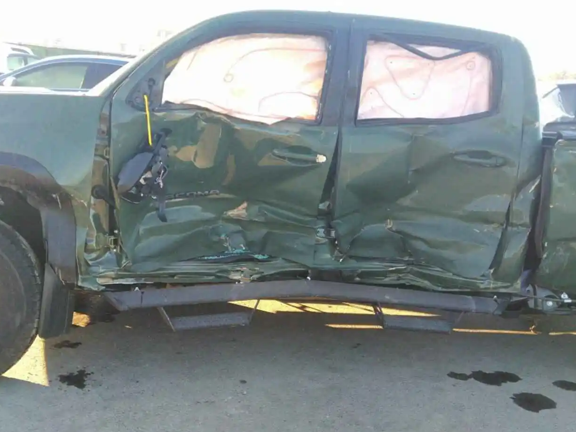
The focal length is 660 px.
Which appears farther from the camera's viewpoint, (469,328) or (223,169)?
(469,328)

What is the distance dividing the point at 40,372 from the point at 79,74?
5.40 meters

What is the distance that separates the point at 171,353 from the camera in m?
4.05

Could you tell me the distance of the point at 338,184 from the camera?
11.6 feet

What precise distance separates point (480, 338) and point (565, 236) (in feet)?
4.13

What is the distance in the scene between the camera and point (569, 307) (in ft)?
12.5

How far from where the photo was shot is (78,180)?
3.28 m

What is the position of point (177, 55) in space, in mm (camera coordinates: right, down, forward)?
(-570, -826, 3456)

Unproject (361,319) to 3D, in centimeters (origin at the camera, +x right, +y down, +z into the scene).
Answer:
(54, 76, 481)

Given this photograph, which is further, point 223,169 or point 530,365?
point 530,365

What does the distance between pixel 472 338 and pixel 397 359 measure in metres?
0.76

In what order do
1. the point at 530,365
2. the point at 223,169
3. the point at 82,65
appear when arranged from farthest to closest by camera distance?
the point at 82,65
the point at 530,365
the point at 223,169

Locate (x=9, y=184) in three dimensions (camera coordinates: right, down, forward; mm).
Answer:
(-1378, -157, 3297)

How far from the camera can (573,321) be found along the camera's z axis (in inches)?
206

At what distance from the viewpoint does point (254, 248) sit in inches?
142

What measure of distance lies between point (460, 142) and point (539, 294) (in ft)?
3.31

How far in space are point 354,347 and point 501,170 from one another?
1.51 m

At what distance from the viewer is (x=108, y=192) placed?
3.34 meters

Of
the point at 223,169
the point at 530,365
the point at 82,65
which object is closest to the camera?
the point at 223,169

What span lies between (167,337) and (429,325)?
1.68 m

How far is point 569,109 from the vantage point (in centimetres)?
824

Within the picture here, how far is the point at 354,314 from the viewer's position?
490 cm

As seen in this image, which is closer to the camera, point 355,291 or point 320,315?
point 355,291
